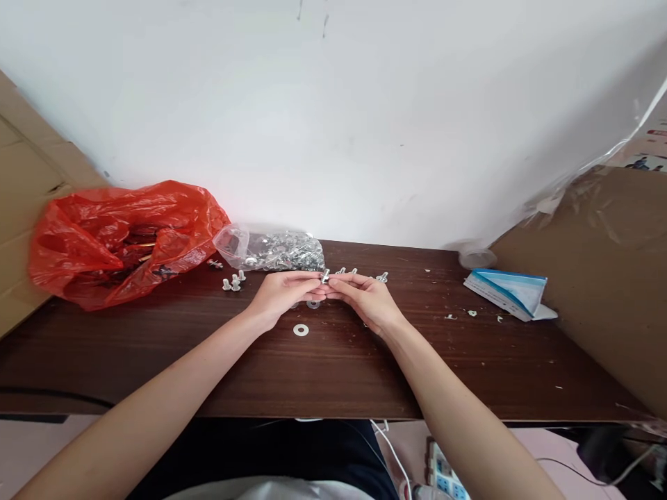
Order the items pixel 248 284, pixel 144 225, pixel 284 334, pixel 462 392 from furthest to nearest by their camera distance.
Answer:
pixel 144 225 > pixel 248 284 > pixel 284 334 > pixel 462 392

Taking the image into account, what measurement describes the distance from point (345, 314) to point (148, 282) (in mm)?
292

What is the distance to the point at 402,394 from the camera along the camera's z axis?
26.9cm

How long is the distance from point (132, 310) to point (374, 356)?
345mm

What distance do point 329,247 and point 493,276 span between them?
1.016ft

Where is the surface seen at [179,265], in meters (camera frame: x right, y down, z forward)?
(-0.237, 0.030, 0.316)

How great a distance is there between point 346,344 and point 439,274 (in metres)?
0.298

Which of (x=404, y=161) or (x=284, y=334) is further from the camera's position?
(x=404, y=161)

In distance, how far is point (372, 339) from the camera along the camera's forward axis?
32.1 cm

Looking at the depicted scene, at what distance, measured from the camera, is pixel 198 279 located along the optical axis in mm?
346

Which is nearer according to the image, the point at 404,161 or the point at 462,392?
the point at 462,392

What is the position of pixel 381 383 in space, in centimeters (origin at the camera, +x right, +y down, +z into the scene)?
(5.6, 21.2, 27.3)

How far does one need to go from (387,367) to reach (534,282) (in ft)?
1.052

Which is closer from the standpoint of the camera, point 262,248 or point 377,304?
point 377,304

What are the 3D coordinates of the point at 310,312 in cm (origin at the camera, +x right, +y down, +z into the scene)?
(-3.7, 12.6, 33.7)

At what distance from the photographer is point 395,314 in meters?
0.283

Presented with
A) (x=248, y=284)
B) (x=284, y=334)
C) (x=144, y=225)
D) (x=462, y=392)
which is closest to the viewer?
(x=462, y=392)

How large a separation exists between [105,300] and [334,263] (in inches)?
14.28

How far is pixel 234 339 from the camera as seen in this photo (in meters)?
0.218

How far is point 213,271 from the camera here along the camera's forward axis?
14.38 inches

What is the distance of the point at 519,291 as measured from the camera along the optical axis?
1.423ft

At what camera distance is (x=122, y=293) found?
267 millimetres

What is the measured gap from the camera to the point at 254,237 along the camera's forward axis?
438 mm
